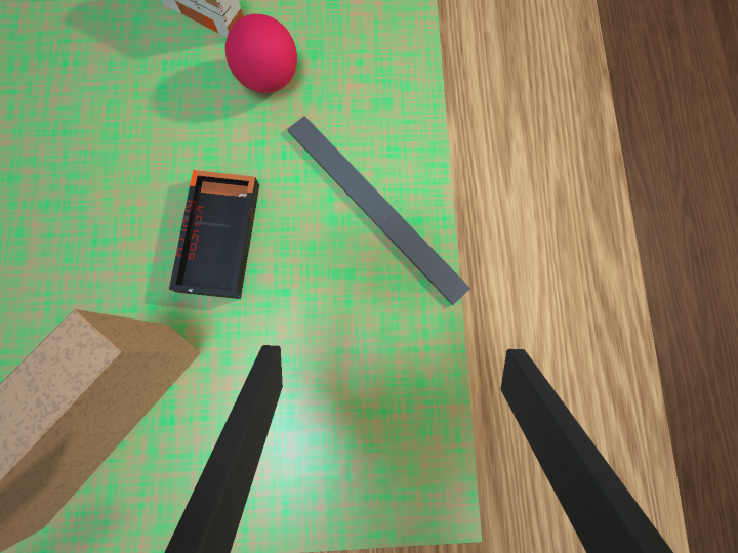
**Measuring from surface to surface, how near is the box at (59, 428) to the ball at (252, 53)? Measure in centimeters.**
13.9

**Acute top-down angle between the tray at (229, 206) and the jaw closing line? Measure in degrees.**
85

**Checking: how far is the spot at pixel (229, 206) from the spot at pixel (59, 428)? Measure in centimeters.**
13.2

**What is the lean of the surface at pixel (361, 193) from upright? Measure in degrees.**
90

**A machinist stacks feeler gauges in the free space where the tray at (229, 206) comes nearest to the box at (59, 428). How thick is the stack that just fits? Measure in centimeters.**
1.8

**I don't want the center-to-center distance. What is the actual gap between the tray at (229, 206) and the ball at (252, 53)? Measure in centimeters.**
5.1

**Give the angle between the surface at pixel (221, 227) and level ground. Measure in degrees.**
0

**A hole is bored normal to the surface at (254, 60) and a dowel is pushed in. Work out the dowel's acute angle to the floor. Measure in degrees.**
42

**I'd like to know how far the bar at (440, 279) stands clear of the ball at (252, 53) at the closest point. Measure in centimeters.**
1.9

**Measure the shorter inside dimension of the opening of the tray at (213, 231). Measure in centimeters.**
2.9

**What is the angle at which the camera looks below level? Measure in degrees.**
79

